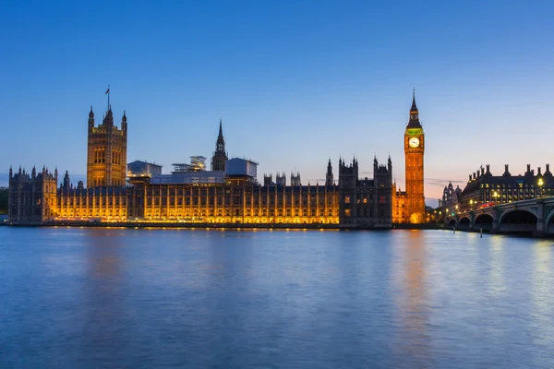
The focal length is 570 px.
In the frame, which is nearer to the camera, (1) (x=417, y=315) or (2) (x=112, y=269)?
(1) (x=417, y=315)

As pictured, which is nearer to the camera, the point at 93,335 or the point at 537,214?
the point at 93,335

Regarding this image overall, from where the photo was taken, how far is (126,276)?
3453 centimetres

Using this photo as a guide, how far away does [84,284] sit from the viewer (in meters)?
30.9

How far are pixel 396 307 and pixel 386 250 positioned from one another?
37.6 meters

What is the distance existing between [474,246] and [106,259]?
137 feet

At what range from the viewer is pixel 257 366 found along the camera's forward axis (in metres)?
14.9

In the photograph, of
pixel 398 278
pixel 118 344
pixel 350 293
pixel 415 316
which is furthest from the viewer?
pixel 398 278

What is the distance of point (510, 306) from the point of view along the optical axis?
78.9 ft

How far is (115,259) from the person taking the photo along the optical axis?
153 ft

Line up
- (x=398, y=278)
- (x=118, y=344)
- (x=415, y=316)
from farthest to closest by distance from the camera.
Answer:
(x=398, y=278) > (x=415, y=316) > (x=118, y=344)

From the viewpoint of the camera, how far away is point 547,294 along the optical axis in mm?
27234

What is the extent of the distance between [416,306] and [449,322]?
11.3ft

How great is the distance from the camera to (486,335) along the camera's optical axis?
1839 cm

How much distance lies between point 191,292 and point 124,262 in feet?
57.7

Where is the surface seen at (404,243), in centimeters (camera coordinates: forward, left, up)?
(7681, -1731, -794)

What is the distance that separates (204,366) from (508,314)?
1328 centimetres

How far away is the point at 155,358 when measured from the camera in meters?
15.7

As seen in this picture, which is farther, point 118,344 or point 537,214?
point 537,214

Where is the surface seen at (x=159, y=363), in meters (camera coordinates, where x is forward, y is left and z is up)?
(15.21, 3.16, -4.79)

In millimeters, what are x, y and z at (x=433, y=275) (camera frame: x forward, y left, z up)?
(36062, -9947, -5781)

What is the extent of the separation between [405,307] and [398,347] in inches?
279

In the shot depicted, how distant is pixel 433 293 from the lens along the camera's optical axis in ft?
90.7
